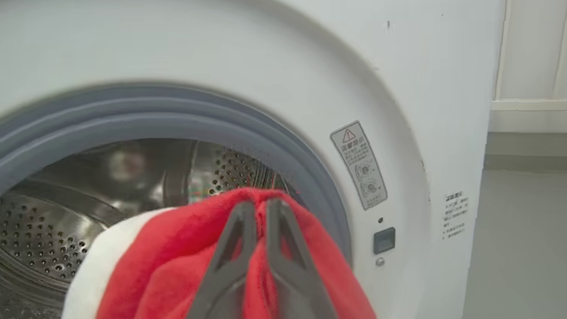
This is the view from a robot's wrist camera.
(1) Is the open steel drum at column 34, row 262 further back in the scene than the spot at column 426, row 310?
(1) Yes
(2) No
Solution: (1) Yes
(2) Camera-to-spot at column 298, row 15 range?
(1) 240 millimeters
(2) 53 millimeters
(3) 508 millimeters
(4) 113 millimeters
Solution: (1) 240 millimeters
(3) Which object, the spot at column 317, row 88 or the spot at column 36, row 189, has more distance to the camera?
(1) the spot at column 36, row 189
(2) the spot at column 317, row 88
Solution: (1) the spot at column 36, row 189
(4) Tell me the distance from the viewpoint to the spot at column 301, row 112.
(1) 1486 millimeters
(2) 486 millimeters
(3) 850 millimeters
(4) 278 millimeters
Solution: (4) 278 millimeters
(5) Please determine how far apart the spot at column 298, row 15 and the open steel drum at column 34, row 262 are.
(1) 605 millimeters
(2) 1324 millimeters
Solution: (1) 605 millimeters
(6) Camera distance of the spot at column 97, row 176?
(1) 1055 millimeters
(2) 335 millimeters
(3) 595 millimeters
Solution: (3) 595 millimeters
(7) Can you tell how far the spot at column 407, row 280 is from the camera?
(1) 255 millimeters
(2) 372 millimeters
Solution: (2) 372 millimeters
